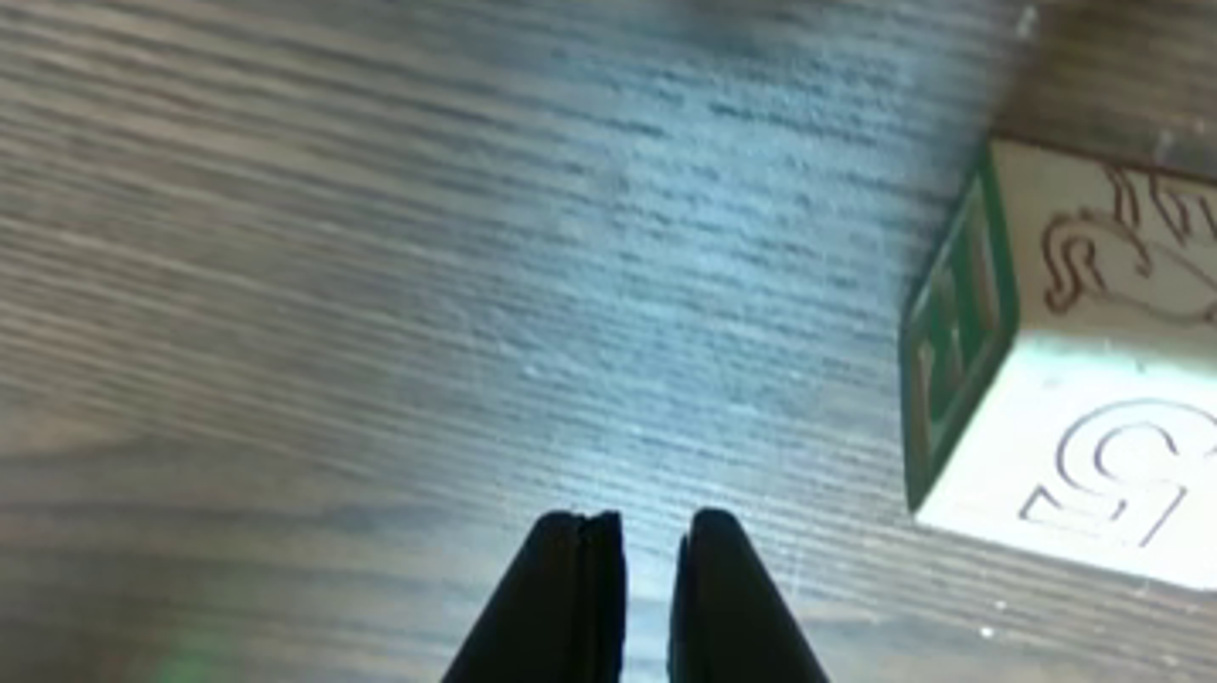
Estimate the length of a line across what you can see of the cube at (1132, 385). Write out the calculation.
True span ~ 3.9 cm
Endpoints: (1090, 561), (1182, 178)
Span in the image = sqrt((1182 - 1090)**2 + (561 - 178)**2) = 394 px
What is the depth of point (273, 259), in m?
0.144
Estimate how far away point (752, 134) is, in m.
0.119
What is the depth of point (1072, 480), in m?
0.098
